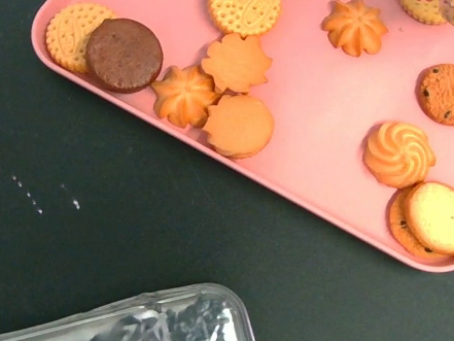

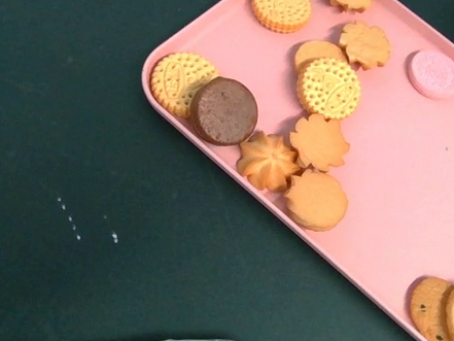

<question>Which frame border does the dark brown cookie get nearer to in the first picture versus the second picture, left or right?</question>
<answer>left</answer>
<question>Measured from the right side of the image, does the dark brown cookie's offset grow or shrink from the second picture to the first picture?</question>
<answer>grow</answer>
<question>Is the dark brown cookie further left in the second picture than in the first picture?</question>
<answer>no</answer>
